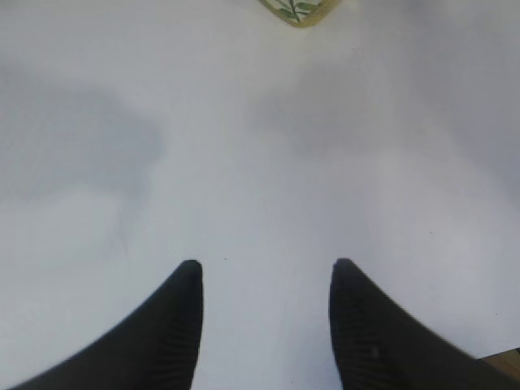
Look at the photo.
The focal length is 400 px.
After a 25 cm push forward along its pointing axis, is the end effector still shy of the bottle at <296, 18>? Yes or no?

No.

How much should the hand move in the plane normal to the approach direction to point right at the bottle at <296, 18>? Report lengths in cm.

right 1.9 / up 7.8

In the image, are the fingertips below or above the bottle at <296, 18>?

Below.

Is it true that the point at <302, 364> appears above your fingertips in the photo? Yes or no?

No.

